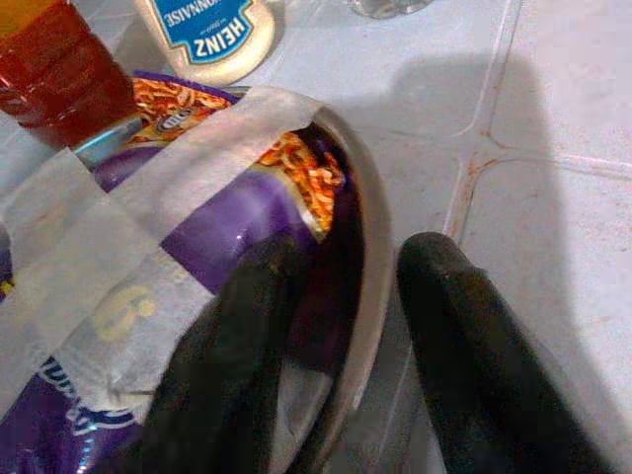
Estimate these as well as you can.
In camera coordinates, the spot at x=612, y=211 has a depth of 10 cm.
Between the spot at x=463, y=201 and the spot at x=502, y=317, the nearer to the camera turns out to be the spot at x=502, y=317.
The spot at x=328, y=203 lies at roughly 11 cm from the camera.
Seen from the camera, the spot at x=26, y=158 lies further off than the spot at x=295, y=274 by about 14 cm.
